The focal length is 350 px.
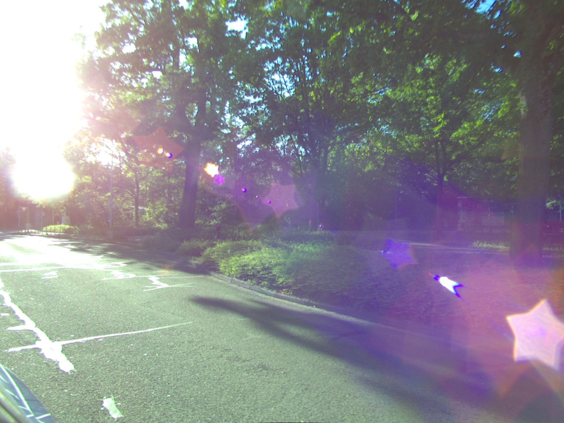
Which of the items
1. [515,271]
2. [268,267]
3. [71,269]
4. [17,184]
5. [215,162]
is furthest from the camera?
[17,184]

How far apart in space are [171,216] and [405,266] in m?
30.9

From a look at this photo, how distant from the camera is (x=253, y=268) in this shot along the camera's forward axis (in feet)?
28.2

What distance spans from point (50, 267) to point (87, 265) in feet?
4.02

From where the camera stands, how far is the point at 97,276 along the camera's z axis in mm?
11495

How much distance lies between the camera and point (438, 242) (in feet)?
57.5

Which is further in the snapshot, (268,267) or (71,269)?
(71,269)

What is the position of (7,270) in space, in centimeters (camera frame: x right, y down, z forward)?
(-978, 206, 1289)

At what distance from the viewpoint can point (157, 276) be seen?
11320mm

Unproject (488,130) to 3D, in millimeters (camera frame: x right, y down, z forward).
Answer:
(9276, -3510, 15431)

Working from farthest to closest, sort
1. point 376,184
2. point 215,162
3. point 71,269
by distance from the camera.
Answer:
point 215,162 > point 376,184 > point 71,269

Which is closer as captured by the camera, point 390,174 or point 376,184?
point 390,174

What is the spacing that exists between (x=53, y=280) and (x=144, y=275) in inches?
97.0

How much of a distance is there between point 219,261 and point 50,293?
429cm

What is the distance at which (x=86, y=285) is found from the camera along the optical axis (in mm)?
9758

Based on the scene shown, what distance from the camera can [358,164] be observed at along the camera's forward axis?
33.5m

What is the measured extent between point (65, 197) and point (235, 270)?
150 ft

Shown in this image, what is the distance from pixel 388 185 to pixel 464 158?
1413 cm

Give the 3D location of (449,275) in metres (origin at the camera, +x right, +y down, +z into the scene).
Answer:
(2.91, 1.08, 5.98)

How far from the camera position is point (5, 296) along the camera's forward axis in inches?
318

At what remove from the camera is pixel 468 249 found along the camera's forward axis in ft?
48.7

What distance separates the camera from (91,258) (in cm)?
1734

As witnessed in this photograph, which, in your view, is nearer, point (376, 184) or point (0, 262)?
point (0, 262)
